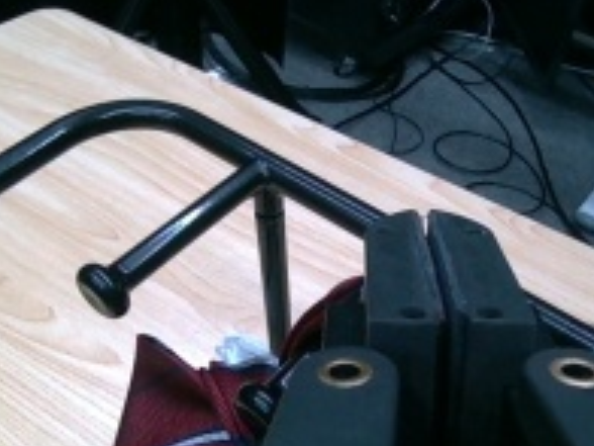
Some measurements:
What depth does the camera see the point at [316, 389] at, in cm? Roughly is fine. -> 7 cm
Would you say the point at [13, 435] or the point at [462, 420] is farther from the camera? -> the point at [13, 435]
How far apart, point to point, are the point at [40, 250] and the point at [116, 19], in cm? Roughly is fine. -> 115 cm
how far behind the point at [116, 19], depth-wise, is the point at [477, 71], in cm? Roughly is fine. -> 33 cm
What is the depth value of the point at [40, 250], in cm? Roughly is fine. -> 41 cm
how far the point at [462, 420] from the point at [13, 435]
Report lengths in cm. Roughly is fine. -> 29 cm
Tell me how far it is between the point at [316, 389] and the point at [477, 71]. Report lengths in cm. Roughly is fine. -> 183 cm
